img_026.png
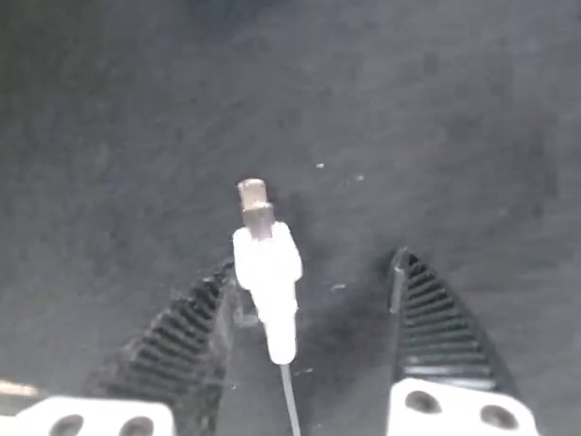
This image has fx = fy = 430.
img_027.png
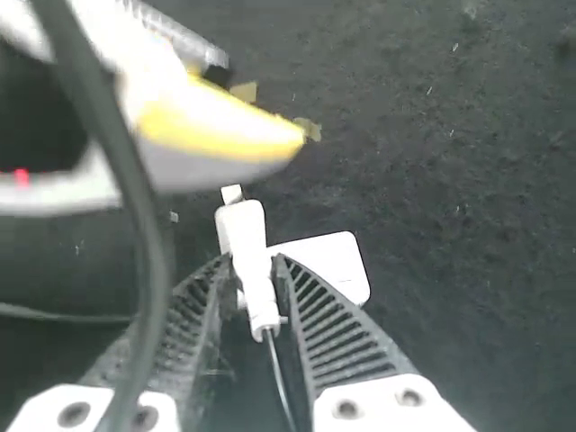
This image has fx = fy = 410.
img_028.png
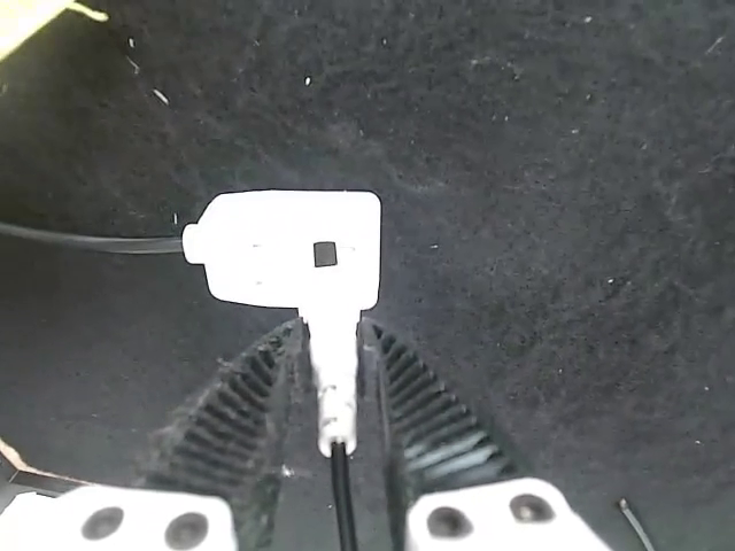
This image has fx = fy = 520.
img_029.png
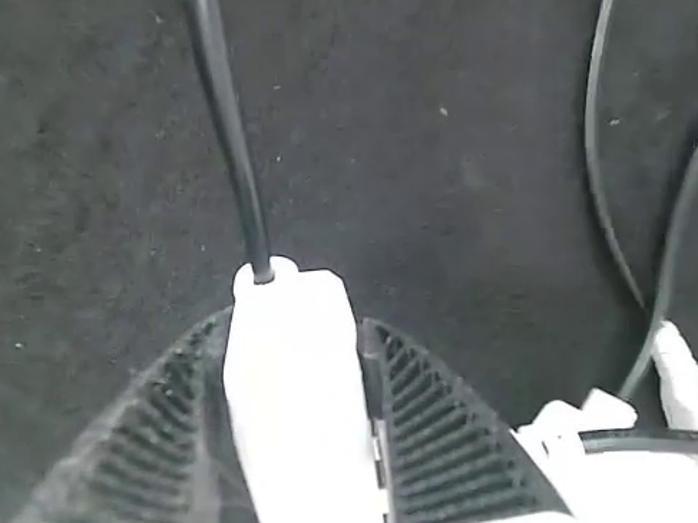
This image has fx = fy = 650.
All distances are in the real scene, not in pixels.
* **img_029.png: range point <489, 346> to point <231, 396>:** 0.083 meters.
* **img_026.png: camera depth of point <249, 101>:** 0.103 meters.
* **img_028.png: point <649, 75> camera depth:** 0.122 meters.
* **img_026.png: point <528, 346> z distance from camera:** 0.140 meters.
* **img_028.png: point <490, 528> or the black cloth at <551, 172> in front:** Point <490, 528>.
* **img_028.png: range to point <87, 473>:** 0.222 meters.
